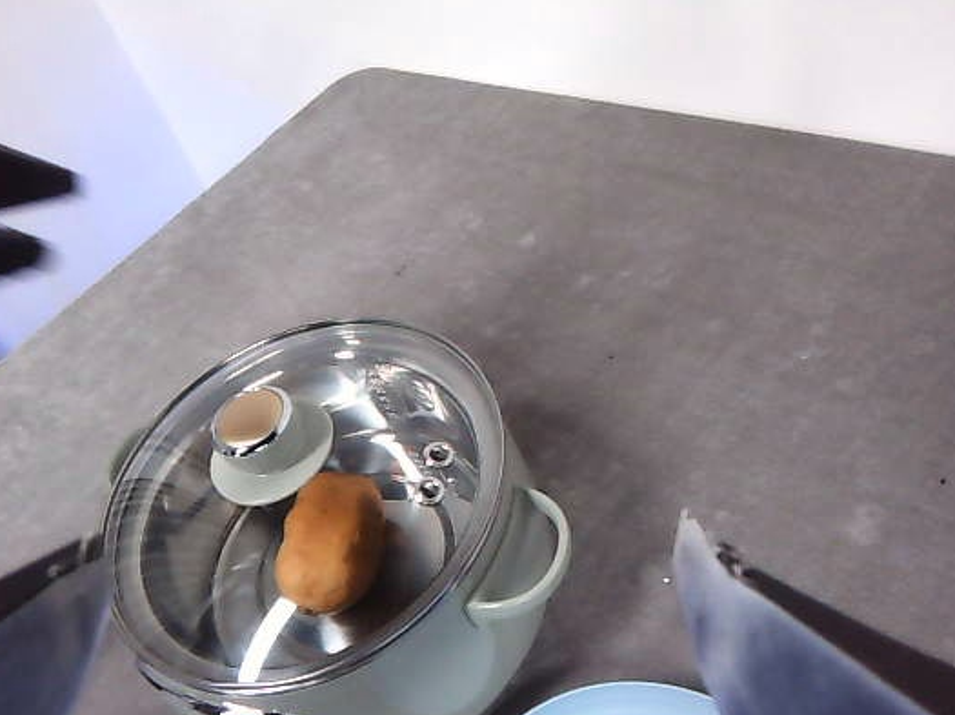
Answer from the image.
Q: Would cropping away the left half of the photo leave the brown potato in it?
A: no
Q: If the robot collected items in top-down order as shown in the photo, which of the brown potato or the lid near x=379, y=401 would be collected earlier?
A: the lid
